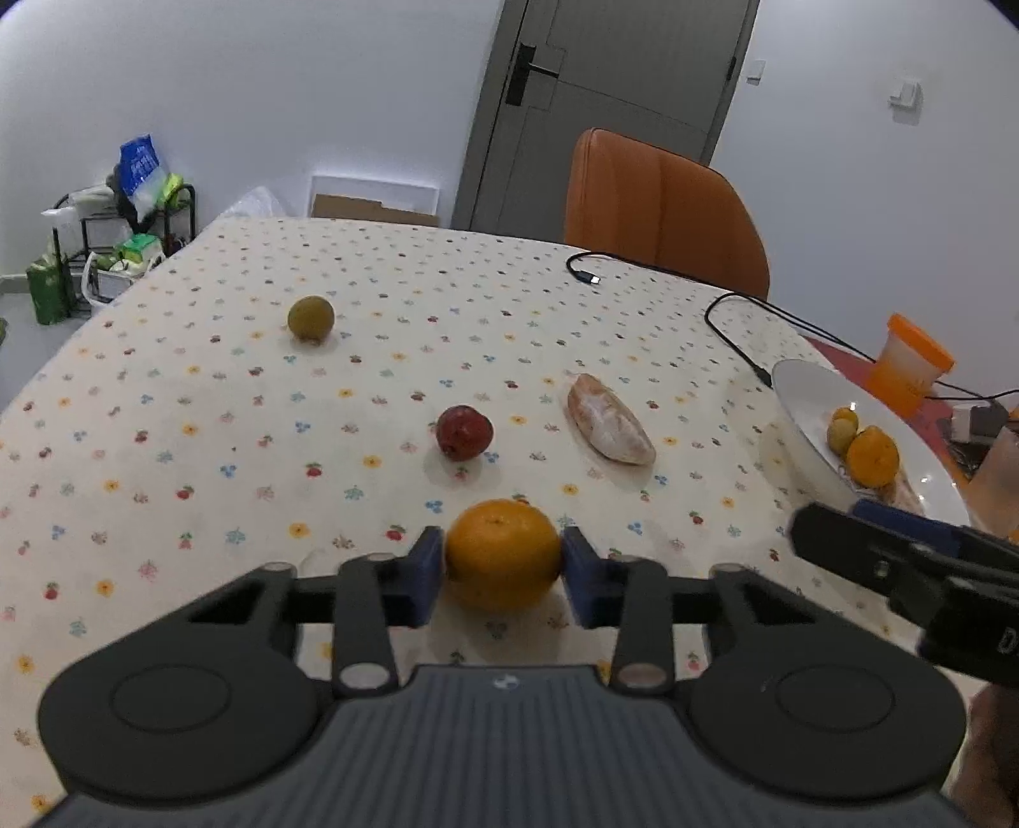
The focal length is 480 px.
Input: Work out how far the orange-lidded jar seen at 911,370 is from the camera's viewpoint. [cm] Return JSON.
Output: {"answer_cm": 39.1}
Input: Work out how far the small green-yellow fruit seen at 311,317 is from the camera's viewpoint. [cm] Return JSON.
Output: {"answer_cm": 25.2}
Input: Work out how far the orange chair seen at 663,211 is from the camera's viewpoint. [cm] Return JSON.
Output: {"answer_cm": 68.9}
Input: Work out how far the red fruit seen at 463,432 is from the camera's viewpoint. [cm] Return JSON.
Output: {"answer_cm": 20.3}
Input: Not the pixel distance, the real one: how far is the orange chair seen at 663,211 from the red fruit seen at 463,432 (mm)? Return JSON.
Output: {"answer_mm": 661}
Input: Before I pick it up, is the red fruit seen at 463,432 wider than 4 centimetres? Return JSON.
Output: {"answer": false}
